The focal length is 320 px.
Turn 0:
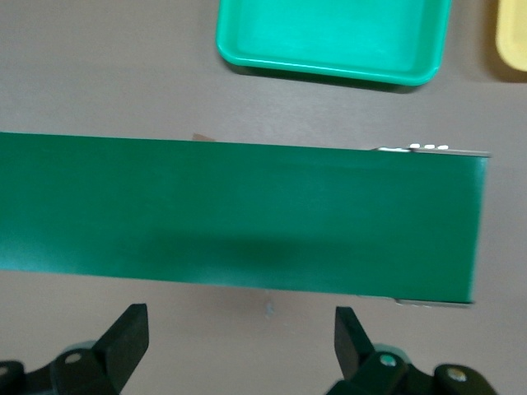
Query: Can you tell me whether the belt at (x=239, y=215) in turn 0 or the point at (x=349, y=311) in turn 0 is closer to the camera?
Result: point at (x=349, y=311) in turn 0
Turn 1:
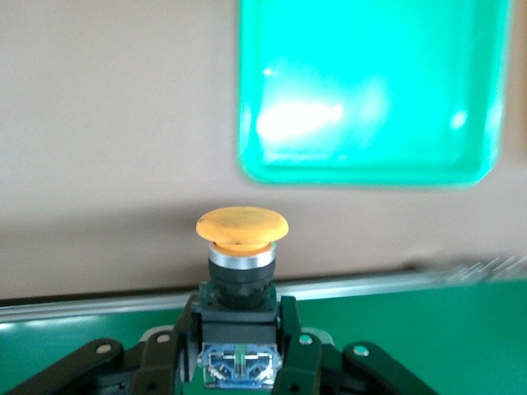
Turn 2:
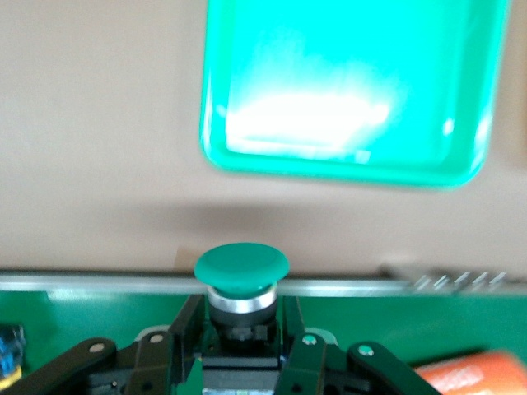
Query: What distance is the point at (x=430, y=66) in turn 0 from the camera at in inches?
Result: 13.9
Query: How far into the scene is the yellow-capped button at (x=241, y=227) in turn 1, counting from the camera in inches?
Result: 5.3
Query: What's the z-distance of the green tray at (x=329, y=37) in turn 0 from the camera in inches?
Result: 14.8
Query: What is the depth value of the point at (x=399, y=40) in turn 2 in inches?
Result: 11.5
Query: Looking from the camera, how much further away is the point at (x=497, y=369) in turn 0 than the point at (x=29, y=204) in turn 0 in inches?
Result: 2.5
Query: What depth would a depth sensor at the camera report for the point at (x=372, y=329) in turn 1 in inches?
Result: 10.7
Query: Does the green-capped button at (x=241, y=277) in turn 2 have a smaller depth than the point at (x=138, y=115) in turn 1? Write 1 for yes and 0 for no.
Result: 1
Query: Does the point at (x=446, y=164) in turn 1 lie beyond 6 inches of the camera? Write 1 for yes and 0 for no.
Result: 1
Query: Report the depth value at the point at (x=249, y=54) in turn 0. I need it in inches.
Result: 14.6
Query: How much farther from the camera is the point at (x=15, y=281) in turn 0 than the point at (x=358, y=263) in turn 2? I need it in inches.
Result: 4.1
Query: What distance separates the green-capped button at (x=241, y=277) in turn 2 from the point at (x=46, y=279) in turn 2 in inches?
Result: 8.7
